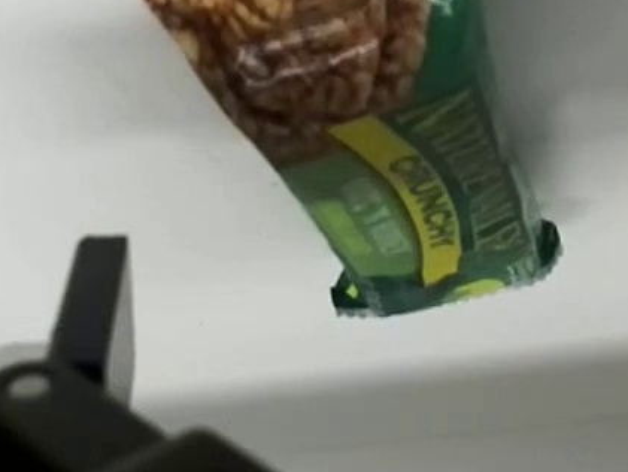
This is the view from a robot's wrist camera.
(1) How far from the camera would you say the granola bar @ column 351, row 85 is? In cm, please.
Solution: 16.9
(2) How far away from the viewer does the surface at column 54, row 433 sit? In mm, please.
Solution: 105
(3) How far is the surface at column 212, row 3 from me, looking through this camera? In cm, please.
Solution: 16.0
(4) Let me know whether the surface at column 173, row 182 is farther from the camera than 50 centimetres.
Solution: No.
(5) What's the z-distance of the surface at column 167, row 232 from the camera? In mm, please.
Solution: 246
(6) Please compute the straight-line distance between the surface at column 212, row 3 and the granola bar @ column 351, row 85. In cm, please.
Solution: 2.5
